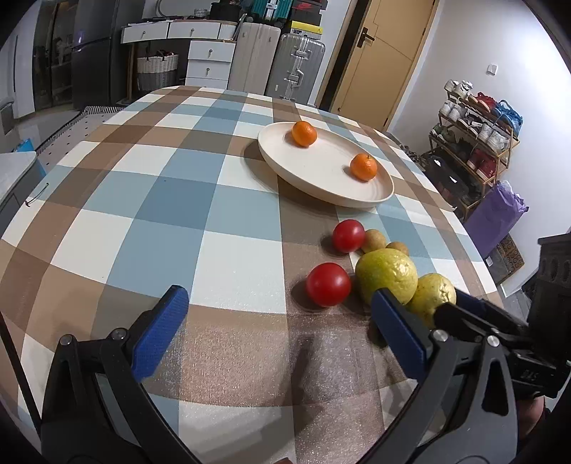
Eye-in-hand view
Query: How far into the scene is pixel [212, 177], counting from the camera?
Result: 0.28 m
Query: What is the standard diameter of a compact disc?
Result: A standard compact disc is 12 centimetres in diameter.
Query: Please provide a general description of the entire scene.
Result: A table with a checked covering in blue, brown and white holds an oval plate and a group of round, fruit-like items in red, yellow-green and brown. Two small orange items rest on the plate. In the background there are white drawers, suitcases, a wooden door and a rack of shoes.
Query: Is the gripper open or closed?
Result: The gripper is open.
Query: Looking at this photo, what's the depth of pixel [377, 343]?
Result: 0.17 m
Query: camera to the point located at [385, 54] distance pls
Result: 1.96 m
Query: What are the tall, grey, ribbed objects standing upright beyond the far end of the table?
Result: Suitcases
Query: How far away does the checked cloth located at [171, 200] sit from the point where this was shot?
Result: 0.23 m
